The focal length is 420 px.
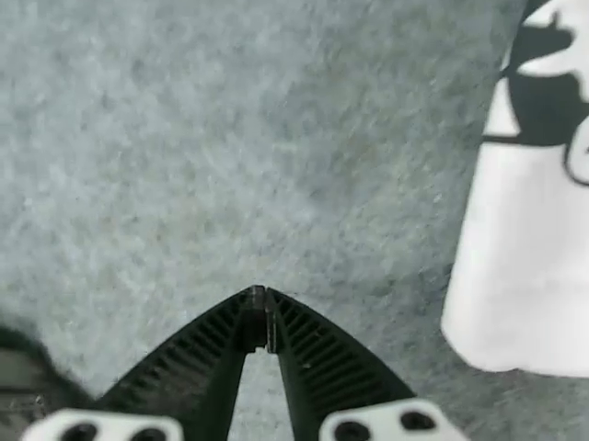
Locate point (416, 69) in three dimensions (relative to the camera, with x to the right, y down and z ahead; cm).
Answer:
(4.2, -4.7, 13.4)

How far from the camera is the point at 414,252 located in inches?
6.28

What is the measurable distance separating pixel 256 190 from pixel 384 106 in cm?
5.2

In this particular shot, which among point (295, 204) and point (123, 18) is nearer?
point (123, 18)

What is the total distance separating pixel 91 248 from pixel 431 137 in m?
0.131

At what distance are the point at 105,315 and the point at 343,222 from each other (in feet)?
0.343

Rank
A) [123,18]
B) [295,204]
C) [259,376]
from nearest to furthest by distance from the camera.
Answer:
[123,18]
[295,204]
[259,376]

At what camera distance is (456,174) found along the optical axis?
0.148 metres

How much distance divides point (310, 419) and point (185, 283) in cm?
9.9

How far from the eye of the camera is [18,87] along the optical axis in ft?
0.455

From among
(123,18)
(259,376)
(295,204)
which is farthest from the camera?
(259,376)

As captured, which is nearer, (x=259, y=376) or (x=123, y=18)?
(x=123, y=18)

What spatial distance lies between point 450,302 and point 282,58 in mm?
105

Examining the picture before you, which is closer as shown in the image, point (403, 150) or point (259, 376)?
point (403, 150)

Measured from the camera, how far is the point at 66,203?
0.505 ft

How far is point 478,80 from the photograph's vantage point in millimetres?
136

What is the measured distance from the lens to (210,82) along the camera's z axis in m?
0.137

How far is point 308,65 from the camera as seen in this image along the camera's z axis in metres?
0.134

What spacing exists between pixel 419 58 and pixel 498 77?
0.087ft

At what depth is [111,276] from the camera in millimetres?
166

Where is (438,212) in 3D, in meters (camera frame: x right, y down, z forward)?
(0.056, -0.002, 0.153)

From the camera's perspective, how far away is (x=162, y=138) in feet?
0.472

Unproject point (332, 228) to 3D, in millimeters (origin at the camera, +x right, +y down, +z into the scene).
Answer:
(18, 4, 156)
